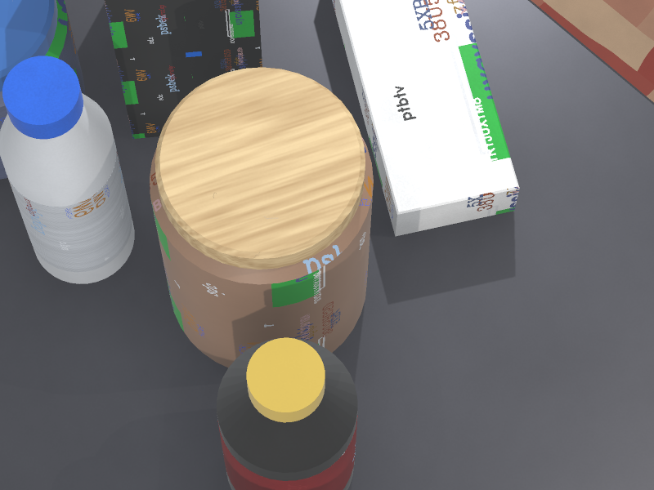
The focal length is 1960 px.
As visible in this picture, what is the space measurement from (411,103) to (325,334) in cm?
12.2

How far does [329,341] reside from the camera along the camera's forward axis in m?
0.86

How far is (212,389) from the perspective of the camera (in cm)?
87.5

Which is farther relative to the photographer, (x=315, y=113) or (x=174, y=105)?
(x=174, y=105)

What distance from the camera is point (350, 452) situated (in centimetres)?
80.4

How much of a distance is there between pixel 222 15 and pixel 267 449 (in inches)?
7.26

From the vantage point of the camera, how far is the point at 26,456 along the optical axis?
33.98 inches

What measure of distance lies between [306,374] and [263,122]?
101 mm

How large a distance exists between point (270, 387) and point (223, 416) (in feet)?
0.13

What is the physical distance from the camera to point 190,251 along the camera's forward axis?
0.77 meters

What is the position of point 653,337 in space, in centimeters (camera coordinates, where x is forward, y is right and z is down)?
(88.5, 14.7, 4.2)

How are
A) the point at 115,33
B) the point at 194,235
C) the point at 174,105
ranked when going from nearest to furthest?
the point at 194,235
the point at 115,33
the point at 174,105

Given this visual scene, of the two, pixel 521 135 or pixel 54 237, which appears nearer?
pixel 54 237

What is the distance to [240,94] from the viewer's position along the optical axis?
77.5cm

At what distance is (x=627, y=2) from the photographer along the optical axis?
1.65m

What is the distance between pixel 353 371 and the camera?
87.8cm

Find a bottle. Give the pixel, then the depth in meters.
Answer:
(288, 418), 0.750 meters

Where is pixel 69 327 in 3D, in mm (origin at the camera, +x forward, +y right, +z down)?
(886, -116, 37)
